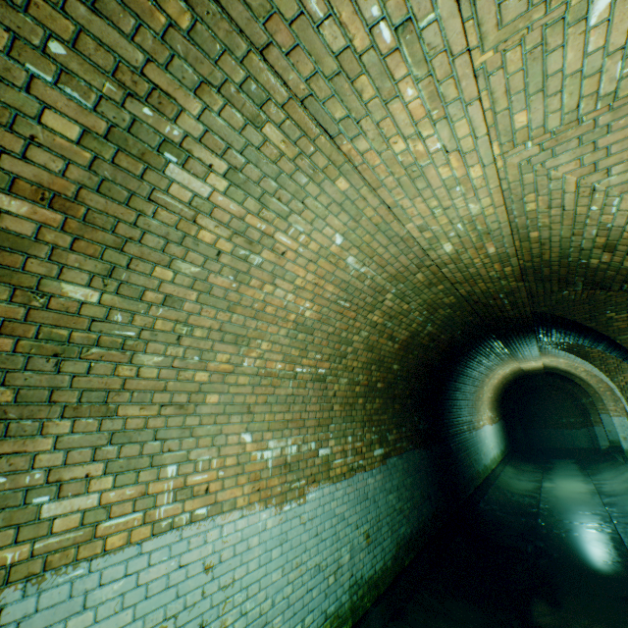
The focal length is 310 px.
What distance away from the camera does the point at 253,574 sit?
9.44 feet

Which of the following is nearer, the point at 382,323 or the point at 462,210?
the point at 462,210

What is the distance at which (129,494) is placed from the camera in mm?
2205

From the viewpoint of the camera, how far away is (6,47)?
1274mm

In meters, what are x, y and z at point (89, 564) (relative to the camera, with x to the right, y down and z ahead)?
(-1.40, 1.56, 1.96)

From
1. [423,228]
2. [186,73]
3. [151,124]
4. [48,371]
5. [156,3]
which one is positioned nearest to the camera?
[156,3]

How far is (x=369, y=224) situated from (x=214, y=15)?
190cm

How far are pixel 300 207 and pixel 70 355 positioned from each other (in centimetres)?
188

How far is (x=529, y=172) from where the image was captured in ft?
8.17

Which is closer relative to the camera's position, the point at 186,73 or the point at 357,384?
the point at 186,73

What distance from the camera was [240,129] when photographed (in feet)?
6.16

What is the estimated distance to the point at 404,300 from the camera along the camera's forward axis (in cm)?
458

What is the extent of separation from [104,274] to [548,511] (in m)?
12.8

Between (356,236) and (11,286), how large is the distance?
253 centimetres

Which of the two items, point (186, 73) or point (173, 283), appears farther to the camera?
point (173, 283)

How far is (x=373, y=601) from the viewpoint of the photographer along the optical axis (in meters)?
4.25

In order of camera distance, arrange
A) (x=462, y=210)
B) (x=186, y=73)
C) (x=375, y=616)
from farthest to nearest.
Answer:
(x=375, y=616)
(x=462, y=210)
(x=186, y=73)

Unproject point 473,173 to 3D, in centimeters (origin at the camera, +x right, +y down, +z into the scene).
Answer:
(120, -106, 236)

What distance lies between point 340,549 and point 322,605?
607 mm

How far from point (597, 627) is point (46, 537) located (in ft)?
22.9

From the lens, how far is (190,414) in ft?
8.68

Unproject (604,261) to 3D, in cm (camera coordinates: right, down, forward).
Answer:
(332, -60, 358)

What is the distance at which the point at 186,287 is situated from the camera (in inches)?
94.0
